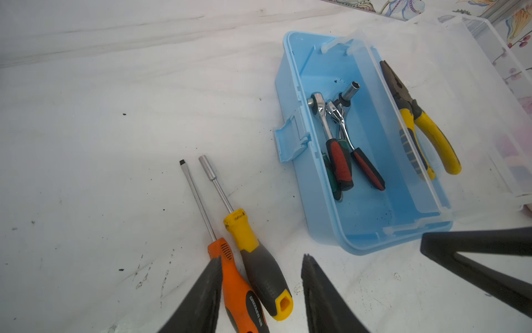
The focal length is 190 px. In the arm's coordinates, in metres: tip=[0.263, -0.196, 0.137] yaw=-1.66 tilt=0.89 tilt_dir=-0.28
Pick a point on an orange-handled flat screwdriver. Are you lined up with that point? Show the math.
Orange-handled flat screwdriver: at (240, 290)
Going straight down, the gripper lands at: (236, 259)
Gap right in the picture ≈ 0.004 m
Gap up in the picture ≈ -0.025 m
Picture right, in the arm's axes = (cos(yaw), sin(yaw)) = (cos(-1.66), sin(-1.66)) = (-0.089, -0.996)
Picture up, in the arm's axes = (-sin(yaw), cos(yaw)) = (0.996, -0.089)
Move = gap right * picture right + gap up * picture up = 0.004 * (-0.089, -0.996) + (-0.025) * (0.996, -0.089) = (-0.025, -0.002) m
New position = tip + move = (0.263, -0.196) + (-0.025, -0.002) = (0.238, -0.198) m
Distance to move = sqrt((-0.025)^2 + (-0.002)^2) = 0.025 m
Lined up (within 0.02 m)? 0.025 >= 0.02, so no
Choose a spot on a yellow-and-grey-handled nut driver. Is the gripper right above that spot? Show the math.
Yellow-and-grey-handled nut driver: at (261, 268)
Going straight down, the gripper lands at: (236, 259)
Gap right in the picture ≈ 0.024 m
Gap up in the picture ≈ -0.007 m
Picture right, in the arm's axes = (cos(yaw), sin(yaw)) = (cos(-1.66), sin(-1.66)) = (-0.089, -0.996)
Picture up, in the arm's axes = (-sin(yaw), cos(yaw)) = (0.996, -0.089)
Move = gap right * picture right + gap up * picture up = 0.024 * (-0.089, -0.996) + (-0.007) * (0.996, -0.089) = (-0.009, -0.023) m
New position = tip + move = (0.263, -0.196) + (-0.009, -0.023) = (0.254, -0.219) m
Distance to move = sqrt((-0.009)^2 + (-0.023)^2) = 0.025 m
Lined up (within 0.02 m)? 0.025 >= 0.02, so no
